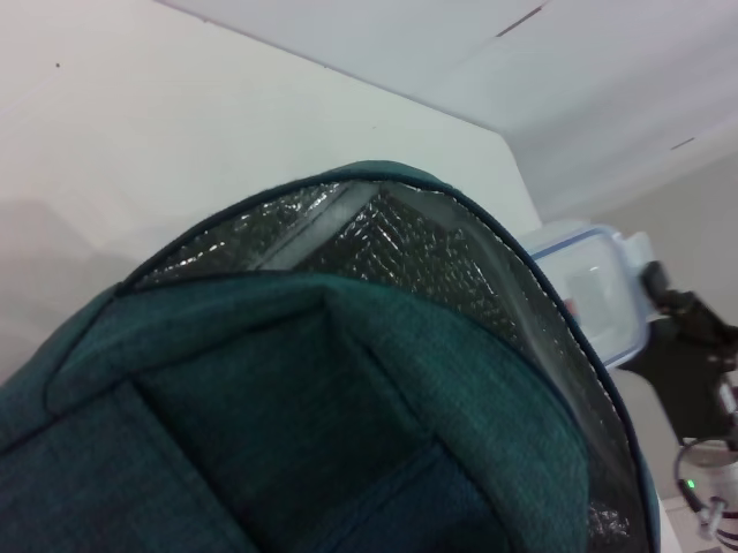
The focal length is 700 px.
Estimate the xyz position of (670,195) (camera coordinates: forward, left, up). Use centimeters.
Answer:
(148.6, -64.7, 17.8)

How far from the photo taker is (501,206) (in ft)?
2.55

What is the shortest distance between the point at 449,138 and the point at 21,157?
0.49 meters

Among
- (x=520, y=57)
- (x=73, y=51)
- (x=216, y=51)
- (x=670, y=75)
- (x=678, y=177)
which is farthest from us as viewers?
(x=678, y=177)

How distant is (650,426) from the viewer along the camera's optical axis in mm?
1569

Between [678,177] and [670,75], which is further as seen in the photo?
[678,177]

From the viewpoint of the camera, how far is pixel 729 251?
1448 millimetres

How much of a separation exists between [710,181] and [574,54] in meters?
0.90

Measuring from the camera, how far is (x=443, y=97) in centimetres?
70.0

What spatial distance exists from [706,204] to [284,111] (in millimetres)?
1226

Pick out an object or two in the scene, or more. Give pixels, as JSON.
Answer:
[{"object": "lunch box", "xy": [594, 294]}]

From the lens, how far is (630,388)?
1581mm

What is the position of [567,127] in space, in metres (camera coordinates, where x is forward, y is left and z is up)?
(0.917, -0.267, 0.198)

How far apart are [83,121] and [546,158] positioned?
0.79 meters

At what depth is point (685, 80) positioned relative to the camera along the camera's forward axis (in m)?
0.89

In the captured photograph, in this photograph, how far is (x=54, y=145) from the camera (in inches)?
12.94

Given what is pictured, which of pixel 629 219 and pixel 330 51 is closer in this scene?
pixel 330 51

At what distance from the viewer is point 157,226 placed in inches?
14.13
